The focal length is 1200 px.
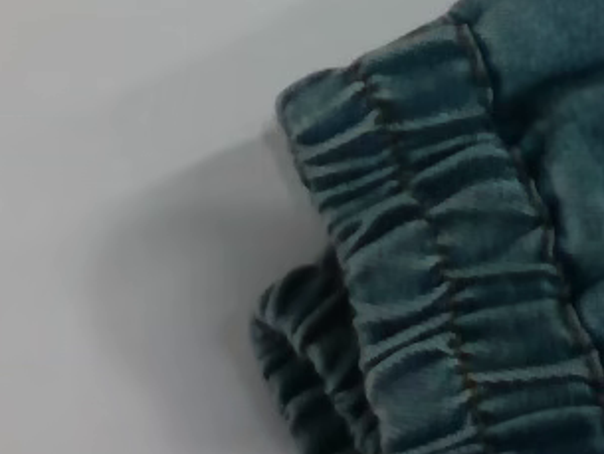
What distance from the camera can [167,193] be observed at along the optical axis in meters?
0.26

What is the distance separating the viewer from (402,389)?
0.700ft

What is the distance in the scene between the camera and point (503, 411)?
0.688 ft

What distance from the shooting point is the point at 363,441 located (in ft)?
0.75

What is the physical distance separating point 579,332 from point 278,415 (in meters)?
0.06

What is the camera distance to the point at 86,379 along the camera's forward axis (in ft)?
0.80

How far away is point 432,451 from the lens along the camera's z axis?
8.22 inches

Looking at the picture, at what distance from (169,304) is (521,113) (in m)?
0.08

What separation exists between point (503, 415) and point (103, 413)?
81 millimetres

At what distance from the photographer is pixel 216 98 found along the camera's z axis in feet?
0.87

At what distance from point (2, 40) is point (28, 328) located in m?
0.07

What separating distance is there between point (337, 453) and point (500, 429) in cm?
3.8

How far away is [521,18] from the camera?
0.759 feet

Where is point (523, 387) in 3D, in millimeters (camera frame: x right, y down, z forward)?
(39, 28, 211)

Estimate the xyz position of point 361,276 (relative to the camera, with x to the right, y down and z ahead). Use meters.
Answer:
(0.011, 0.009, 0.220)

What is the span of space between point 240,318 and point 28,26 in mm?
85

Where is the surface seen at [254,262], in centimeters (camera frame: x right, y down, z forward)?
(-1.0, 0.7, 25.2)

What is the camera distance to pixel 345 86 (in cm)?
23.2
